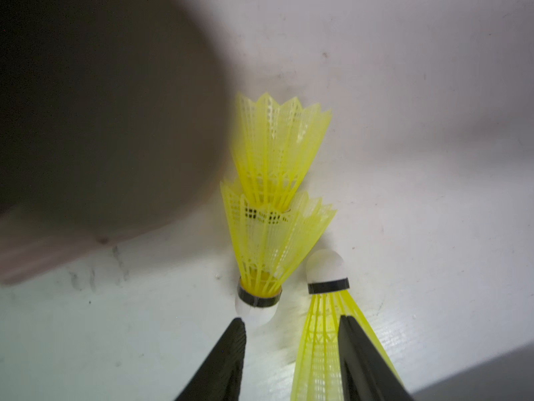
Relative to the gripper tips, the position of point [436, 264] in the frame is higher.
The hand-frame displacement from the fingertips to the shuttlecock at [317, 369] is 0.014 m to the right, 0.066 m down and 0.018 m forward.
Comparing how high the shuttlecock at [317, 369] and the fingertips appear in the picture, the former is lower.
